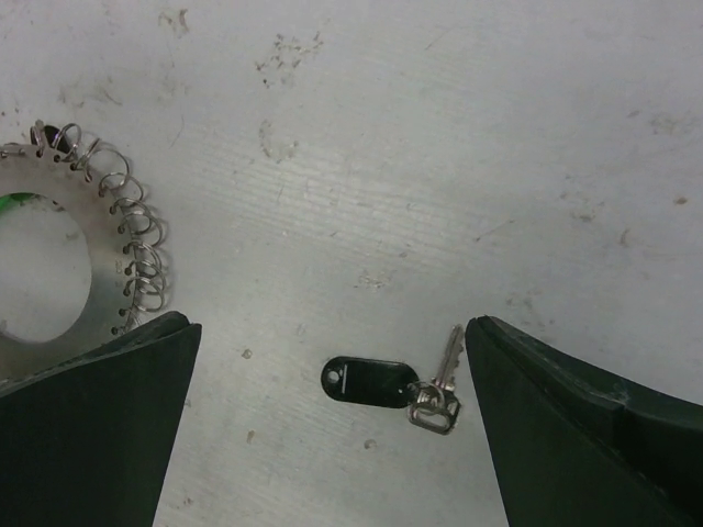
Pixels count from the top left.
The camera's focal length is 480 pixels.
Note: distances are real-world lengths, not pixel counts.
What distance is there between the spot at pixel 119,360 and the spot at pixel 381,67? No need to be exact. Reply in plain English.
The real-world distance between the spot at pixel 119,360 and the spot at pixel 381,67 is approximately 20 cm.
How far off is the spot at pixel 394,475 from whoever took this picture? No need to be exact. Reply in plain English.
The spot at pixel 394,475 lies at roughly 24 cm from the camera.
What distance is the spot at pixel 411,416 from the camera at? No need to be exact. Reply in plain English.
The z-distance from the camera to the spot at pixel 411,416 is 23 cm.
